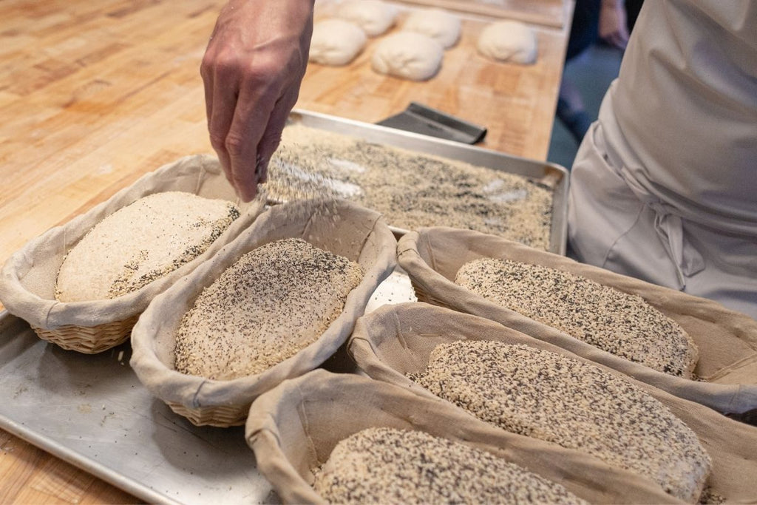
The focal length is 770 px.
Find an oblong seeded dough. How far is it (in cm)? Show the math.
Location: (585, 313)
Edge pixels: (464, 265), (698, 356)
Apparent size = √((698 − 464)² + (356 − 265)²) = 251 px
True size ≈ 23.5 cm
Distance = focal length × true size / apparent size = 770 × 23.5 / 251 = 72.1 cm
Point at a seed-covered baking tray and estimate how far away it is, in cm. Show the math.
Location: (457, 153)
Edge pixels: (296, 109), (566, 198)
Apparent size = √((566 − 296)² + (198 − 109)²) = 284 px
True size ≈ 40.7 cm
Distance = focal length × true size / apparent size = 770 × 40.7 / 284 = 110.3 cm
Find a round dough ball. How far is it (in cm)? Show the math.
Location: (408, 56)
Edge pixels: (373, 55), (441, 57)
Apparent size = √((441 − 373)² + (57 − 55)²) = 68 px
True size ≈ 11.7 cm
Distance = focal length × true size / apparent size = 770 × 11.7 / 68 = 132.5 cm
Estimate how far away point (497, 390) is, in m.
0.639
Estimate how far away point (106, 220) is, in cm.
75.1
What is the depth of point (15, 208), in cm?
85.2
